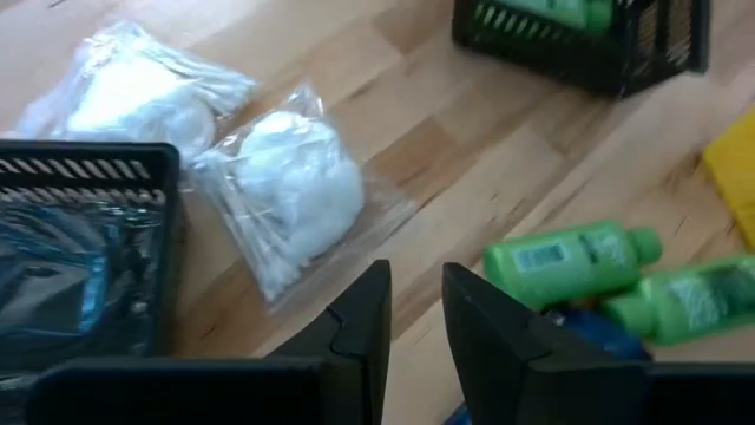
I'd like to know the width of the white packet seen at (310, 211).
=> 7.4 centimeters
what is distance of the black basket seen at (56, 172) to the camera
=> 17.3 centimeters
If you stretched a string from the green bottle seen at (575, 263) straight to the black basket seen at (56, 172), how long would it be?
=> 25.5 centimeters
